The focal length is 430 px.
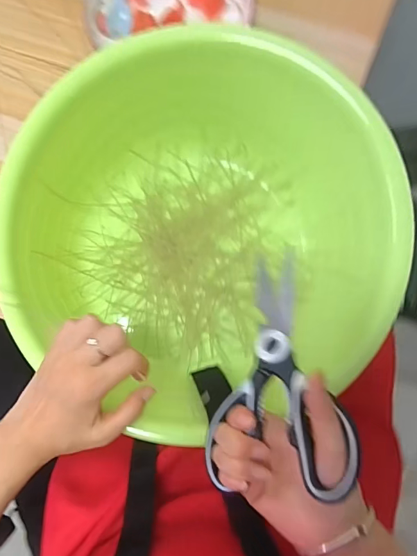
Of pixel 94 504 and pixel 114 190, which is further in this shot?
pixel 114 190

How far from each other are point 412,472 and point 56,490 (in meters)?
0.851

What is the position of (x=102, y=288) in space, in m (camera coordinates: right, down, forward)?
(-0.117, 0.015, 0.467)

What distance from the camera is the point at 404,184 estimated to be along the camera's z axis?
0.421 metres

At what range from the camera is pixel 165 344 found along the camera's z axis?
0.483 metres

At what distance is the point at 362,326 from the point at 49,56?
459 millimetres

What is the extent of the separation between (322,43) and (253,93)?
0.145 meters

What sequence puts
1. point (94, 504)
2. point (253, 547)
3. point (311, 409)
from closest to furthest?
point (311, 409), point (253, 547), point (94, 504)

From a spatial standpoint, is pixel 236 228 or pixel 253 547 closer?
pixel 253 547

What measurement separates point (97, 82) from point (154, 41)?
61mm

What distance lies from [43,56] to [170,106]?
0.183 m

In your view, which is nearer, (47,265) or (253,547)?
(253,547)

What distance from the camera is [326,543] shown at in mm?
268

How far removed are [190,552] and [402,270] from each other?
30.8 centimetres

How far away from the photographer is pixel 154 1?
553mm

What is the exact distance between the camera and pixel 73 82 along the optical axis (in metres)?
0.406

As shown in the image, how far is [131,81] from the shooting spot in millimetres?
447

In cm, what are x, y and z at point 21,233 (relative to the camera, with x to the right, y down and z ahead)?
(-17.3, -3.8, 39.2)

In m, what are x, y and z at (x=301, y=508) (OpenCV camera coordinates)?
(0.063, 0.160, 0.283)

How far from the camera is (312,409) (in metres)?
0.291

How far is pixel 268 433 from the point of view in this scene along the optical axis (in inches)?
12.19

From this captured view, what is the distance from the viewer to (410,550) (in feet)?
3.050

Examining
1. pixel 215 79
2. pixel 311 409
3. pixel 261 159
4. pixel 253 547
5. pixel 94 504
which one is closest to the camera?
pixel 311 409
